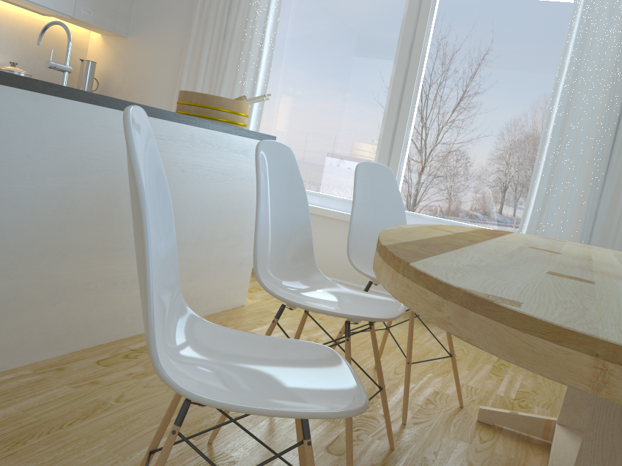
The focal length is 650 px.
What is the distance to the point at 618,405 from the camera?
1156 mm

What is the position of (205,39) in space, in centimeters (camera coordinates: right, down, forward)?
(-79, -144, 477)

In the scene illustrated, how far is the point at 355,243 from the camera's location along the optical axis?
2.59 m

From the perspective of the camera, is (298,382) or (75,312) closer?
(298,382)

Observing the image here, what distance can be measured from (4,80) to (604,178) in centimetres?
323

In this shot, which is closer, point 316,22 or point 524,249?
point 524,249

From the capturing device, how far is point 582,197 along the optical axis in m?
3.77

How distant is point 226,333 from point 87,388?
37.7 inches

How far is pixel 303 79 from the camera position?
4.66m

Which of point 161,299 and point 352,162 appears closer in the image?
point 161,299

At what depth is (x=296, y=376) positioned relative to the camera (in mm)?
1250

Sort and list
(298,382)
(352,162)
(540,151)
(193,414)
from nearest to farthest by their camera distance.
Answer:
(298,382), (193,414), (540,151), (352,162)

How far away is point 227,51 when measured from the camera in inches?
184

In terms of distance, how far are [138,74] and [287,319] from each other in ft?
8.80

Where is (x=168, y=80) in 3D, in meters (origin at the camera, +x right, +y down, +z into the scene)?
(-1.11, -1.19, 5.00)

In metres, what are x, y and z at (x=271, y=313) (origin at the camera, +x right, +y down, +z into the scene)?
(-0.22, 0.44, 3.54)

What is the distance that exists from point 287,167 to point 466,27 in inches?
103

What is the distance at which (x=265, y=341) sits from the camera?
4.55 ft

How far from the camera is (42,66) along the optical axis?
16.2 ft

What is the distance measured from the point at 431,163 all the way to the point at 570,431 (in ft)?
7.62

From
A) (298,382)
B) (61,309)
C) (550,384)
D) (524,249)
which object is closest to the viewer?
(298,382)

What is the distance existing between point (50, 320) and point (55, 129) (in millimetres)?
672

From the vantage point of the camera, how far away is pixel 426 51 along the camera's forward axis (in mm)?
4290
